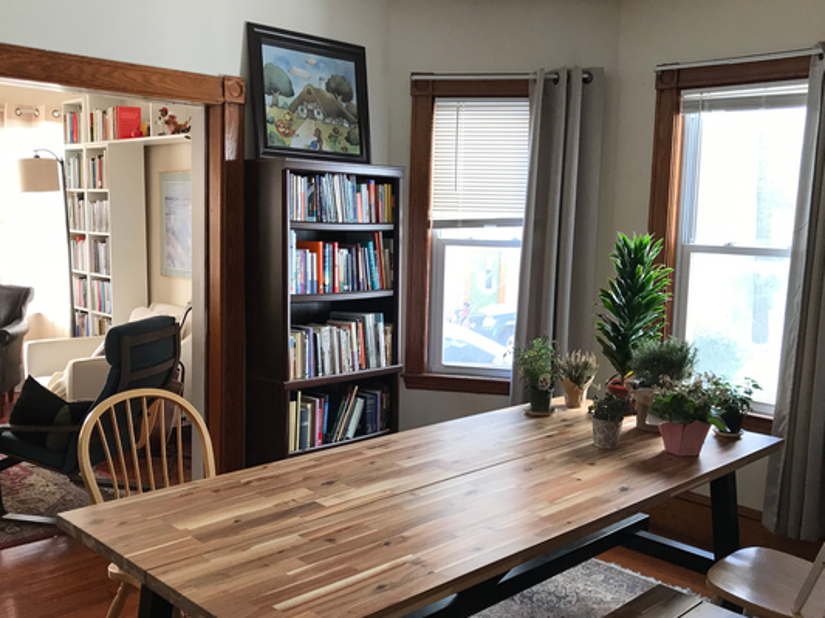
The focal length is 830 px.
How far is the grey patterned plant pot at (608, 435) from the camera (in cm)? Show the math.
Edges: (605, 419), (605, 449)
Real span ≈ 9.6 cm
Apparent span = 449 - 419 = 30 px
Distance = focal length · real span / apparent span = 830 · 9.6 / 30 = 265.6 cm
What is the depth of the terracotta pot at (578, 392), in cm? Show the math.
Edges: (560, 381), (592, 381)
Real span ≈ 12.4 cm
Apparent span = 592 - 560 = 32 px
Distance = focal length · real span / apparent span = 830 · 12.4 / 32 = 321.6 cm
